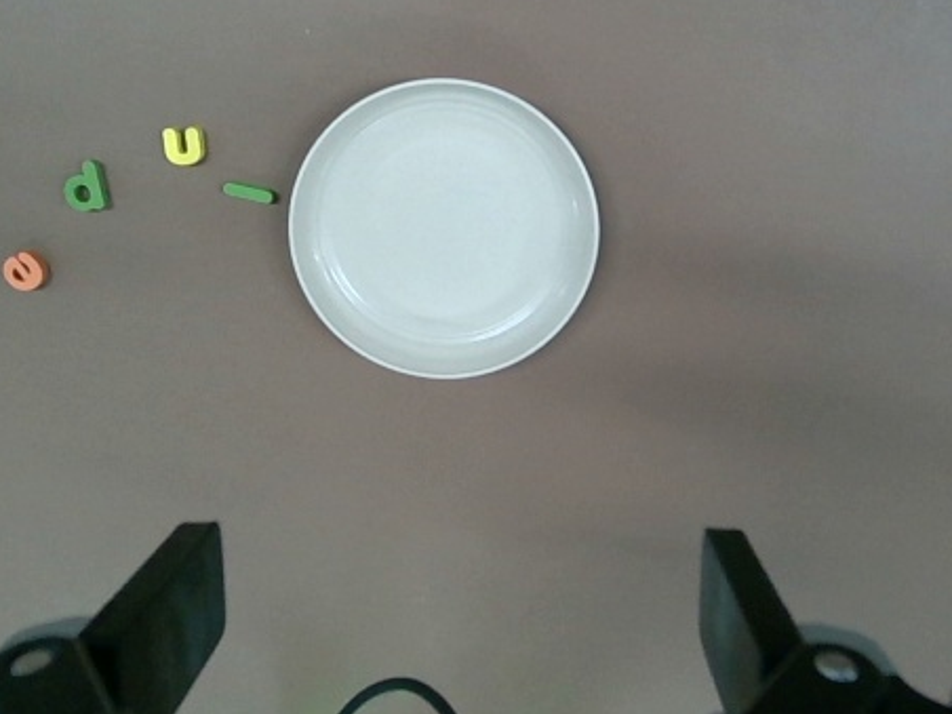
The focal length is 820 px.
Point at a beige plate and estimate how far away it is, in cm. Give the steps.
Location: (447, 230)
Endpoints: (289, 228), (599, 228)
Span in pixels = 599 - 289 = 310 px
Actual span ~ 20.1 cm
Distance = focal length * actual span / span in pixels = 820 * 20.1 / 310 = 53.2 cm
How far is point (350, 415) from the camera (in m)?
0.584
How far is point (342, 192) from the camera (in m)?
0.535
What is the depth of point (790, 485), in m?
0.590
